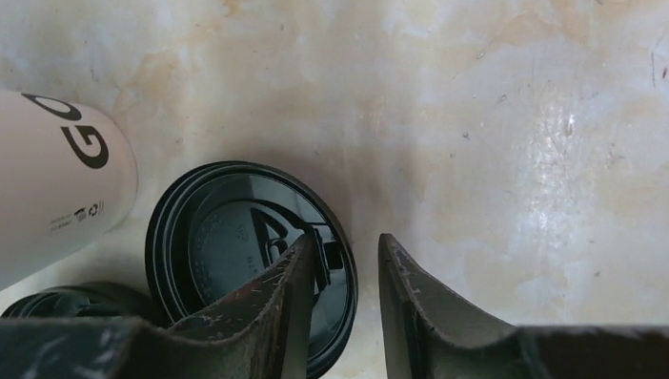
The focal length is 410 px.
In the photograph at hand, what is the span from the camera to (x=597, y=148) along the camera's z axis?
5.59 inches

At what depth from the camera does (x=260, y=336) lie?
0.226 feet

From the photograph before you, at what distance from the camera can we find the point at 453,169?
0.509 feet

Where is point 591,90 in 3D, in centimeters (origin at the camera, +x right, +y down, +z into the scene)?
(9.1, -3.5, 13.9)

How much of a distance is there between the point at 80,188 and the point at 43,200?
0.66 inches

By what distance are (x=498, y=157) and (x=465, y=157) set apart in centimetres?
1.2

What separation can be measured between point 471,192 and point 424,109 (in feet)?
0.119

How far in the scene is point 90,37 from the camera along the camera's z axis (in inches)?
7.09

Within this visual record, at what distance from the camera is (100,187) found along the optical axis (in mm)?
163

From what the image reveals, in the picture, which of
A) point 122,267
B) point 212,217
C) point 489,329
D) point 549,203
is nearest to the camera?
point 489,329

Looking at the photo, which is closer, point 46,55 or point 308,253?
point 308,253

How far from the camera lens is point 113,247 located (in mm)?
197

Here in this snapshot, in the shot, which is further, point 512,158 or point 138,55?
point 138,55

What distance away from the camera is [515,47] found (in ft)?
0.467

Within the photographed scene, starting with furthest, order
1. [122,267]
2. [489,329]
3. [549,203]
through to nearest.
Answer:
[122,267] > [549,203] > [489,329]

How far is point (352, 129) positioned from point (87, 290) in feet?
0.432

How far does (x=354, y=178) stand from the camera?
0.164 metres

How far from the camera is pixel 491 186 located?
0.153 m

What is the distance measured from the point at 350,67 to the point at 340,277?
81 mm

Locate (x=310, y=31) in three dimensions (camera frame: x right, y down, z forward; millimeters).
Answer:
(-9, -60, 158)

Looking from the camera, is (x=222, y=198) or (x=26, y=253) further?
(x=222, y=198)

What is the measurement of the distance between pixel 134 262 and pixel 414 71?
5.95 inches

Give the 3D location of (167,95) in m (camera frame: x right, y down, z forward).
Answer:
(-0.070, -0.039, 0.177)
